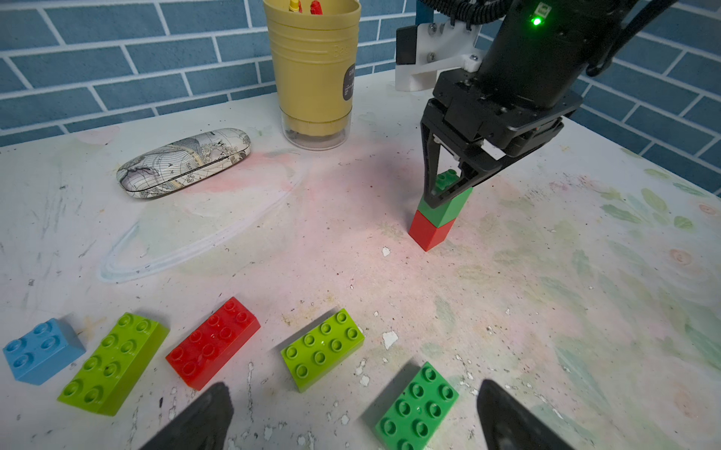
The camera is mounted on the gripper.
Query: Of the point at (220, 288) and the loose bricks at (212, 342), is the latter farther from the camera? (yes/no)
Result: no
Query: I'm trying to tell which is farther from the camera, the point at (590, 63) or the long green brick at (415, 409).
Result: The long green brick at (415, 409) is deeper.
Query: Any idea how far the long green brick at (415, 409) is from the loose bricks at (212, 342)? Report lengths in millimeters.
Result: roughly 166 mm
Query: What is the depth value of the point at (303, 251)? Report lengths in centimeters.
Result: Its depth is about 28.3 cm.
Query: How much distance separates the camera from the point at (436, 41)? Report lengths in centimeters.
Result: Roughly 18.7 cm.
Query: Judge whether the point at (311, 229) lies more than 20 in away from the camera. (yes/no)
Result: no
